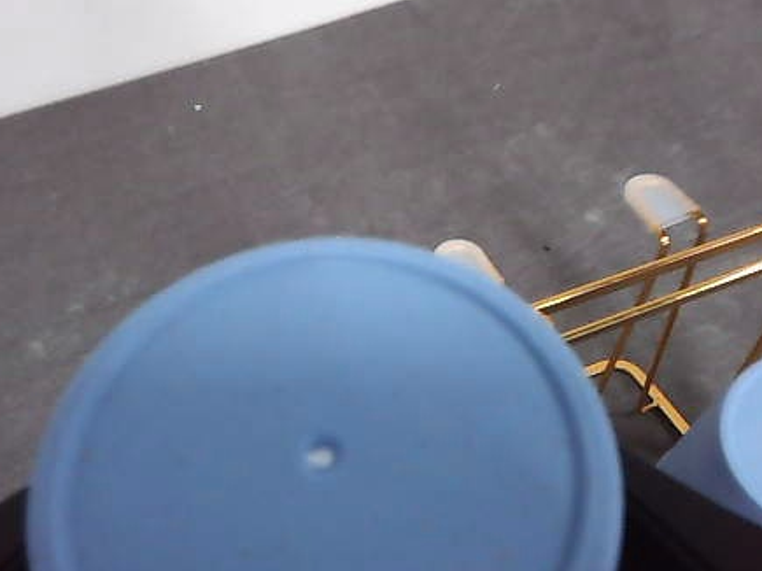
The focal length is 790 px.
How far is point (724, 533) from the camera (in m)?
0.074
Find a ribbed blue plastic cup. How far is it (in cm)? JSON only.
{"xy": [326, 480], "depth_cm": 7.4}
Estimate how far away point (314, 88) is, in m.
0.588
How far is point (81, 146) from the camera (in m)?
0.563
